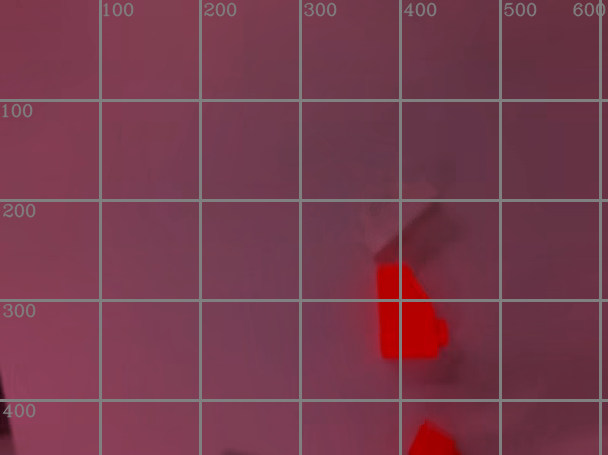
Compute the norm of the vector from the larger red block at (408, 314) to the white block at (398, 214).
About 0.037m, straight-line.
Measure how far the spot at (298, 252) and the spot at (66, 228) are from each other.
About 0.092m.
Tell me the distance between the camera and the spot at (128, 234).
Its depth is about 0.224m.
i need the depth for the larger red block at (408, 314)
It's 0.205m away.
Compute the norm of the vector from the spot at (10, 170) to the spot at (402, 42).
Roughly 0.162m in a straight line.
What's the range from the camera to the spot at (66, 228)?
Somewhere near 0.226m.
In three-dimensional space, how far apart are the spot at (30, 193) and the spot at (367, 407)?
They're about 0.154m apart.
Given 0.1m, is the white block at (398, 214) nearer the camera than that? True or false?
False
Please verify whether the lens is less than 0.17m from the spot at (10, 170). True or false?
False
